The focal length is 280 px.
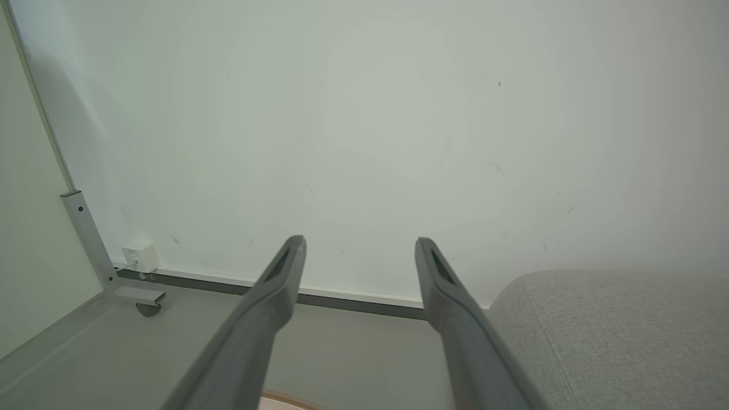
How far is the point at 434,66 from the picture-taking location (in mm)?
532

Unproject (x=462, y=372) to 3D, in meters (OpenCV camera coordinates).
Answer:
(0.024, 0.036, 0.067)

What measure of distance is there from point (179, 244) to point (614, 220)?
46.00 inches

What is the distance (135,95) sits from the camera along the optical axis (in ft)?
2.295

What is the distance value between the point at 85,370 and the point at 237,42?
2.864 feet

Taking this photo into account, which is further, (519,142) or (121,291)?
(121,291)

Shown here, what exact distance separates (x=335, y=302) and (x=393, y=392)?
30.7 cm

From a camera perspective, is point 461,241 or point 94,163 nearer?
point 461,241

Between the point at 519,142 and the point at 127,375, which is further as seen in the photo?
the point at 127,375

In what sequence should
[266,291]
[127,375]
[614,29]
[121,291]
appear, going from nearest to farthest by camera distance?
[266,291], [614,29], [127,375], [121,291]

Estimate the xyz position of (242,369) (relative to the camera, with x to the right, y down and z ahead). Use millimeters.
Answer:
(-28, 33, 63)

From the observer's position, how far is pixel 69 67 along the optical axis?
0.703 metres

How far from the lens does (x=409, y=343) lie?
0.719 meters

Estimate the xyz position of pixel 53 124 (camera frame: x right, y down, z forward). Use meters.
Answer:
(-0.938, -0.306, 0.799)

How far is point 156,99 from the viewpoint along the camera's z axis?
0.693m

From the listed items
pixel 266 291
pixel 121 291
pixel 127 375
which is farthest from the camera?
pixel 121 291

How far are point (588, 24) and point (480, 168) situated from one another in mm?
294

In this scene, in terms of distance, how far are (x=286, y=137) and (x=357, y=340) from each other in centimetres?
54.6

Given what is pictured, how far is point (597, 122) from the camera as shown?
0.508 m

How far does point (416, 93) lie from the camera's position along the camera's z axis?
1.837ft

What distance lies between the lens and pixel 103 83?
70.5 centimetres

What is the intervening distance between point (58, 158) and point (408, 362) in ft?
3.365

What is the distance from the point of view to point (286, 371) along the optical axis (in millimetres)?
658
